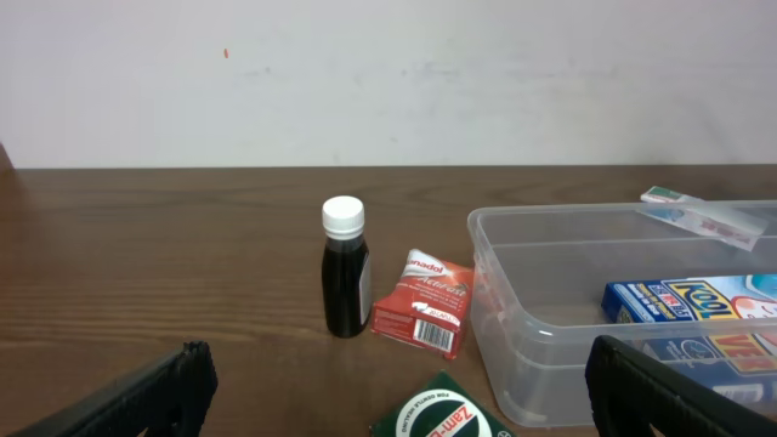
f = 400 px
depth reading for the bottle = 11 in.
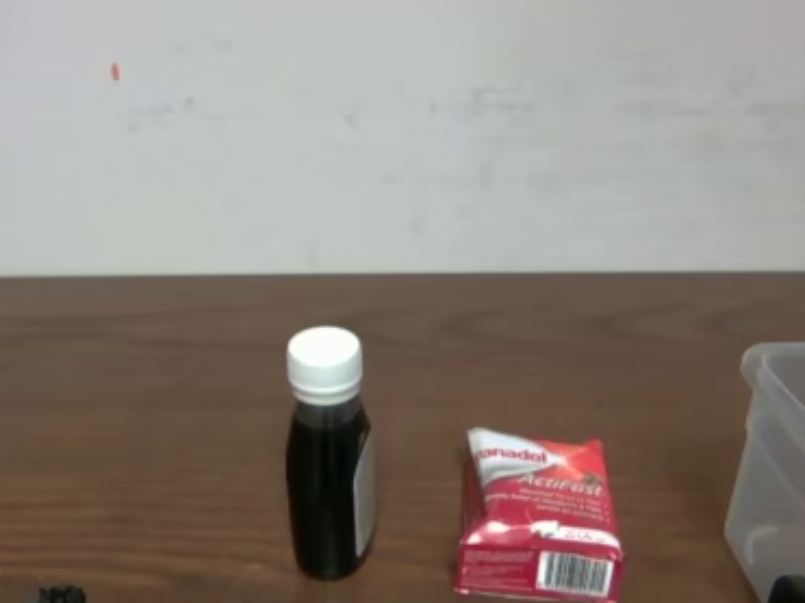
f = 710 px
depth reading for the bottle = 12 in.
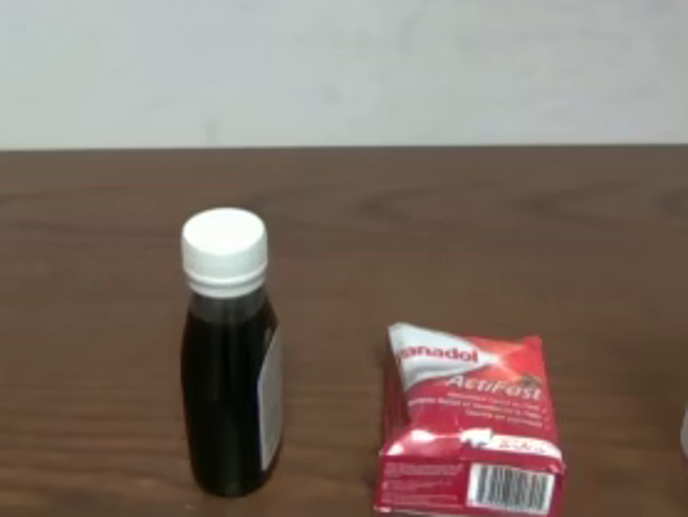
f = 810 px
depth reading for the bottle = 11 in.
